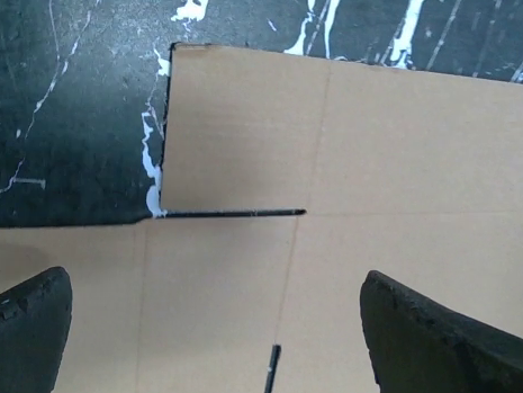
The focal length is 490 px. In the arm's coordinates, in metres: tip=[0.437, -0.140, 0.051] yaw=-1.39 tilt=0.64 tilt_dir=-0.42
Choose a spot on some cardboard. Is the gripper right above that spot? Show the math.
Cardboard: pixel (477, 186)
Spot straight below the gripper: (180, 236)
Gap right in the picture ≈ 0.146 m
Gap up in the picture ≈ 0.004 m
Picture right, in the arm's axes = (cos(yaw), sin(yaw)) = (cos(-1.39), sin(-1.39)) = (0.180, -0.984)
Picture up, in the arm's axes = (-sin(yaw), cos(yaw)) = (0.984, 0.180)
Move = gap right · picture right + gap up · picture up = 0.146 · (0.180, -0.984) + 0.004 · (0.984, 0.180) = (0.030, -0.143) m
Goal = tip + move = (0.437, -0.140) + (0.030, -0.143) = (0.467, -0.283) m
Length of the move = √(0.030² + (-0.143)²) = 0.146 m
Lined up (within 0.02 m)? 0.146 ≥ 0.02, so no
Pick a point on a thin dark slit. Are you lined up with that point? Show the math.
Thin dark slit: pixel (274, 349)
Spot straight below the gripper: (180, 236)
Gap right in the picture ≈ 0.042 m
Gap up in the picture ≈ -0.061 m
Picture right, in the arm's axes = (cos(yaw), sin(yaw)) = (cos(-1.39), sin(-1.39)) = (0.180, -0.984)
Picture up, in the arm's axes = (-sin(yaw), cos(yaw)) = (0.984, 0.180)
Move = gap right · picture right + gap up · picture up = 0.042 · (0.180, -0.984) + (-0.061) · (0.984, 0.180) = (-0.052, -0.052) m
Goal = tip + move = (0.437, -0.140) + (-0.052, -0.052) = (0.385, -0.192) m
Length of the move = √((-0.052)² + (-0.052)²) = 0.074 m
Lined up (within 0.02 m)? 0.074 ≥ 0.02, so no
